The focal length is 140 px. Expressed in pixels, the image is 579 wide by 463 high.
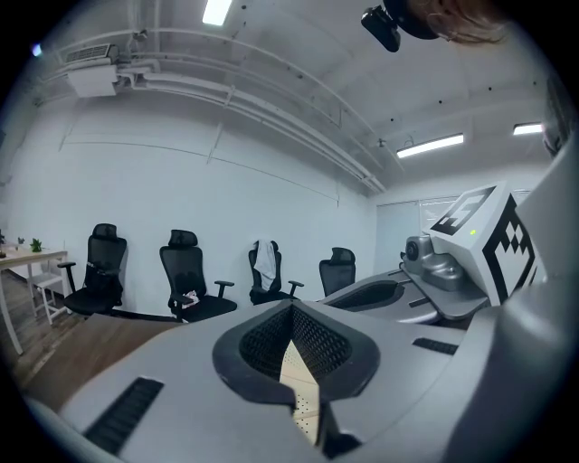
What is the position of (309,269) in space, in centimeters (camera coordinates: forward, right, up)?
(227.5, 35.4, -62.1)

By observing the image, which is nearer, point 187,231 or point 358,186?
point 187,231

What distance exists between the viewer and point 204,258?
4.920 ft

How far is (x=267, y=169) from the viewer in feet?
6.433

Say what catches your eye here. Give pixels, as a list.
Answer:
- container floor (302, 398)

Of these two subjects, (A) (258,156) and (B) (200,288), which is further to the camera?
(A) (258,156)

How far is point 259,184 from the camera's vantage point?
1.888 meters

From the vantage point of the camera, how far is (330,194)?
8.729 feet

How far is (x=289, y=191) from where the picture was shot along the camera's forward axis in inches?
84.31

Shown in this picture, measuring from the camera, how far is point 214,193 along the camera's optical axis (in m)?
1.575

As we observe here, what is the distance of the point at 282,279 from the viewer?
2001mm

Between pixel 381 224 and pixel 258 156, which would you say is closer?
pixel 258 156

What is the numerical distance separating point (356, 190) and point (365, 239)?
128.8 centimetres

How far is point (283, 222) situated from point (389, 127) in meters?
3.018

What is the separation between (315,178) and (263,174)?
1.045 meters

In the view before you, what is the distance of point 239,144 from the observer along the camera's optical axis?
1.732m

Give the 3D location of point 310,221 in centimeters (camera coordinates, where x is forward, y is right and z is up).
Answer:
(233.9, 37.5, 22.0)

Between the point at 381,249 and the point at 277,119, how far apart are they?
351.3cm
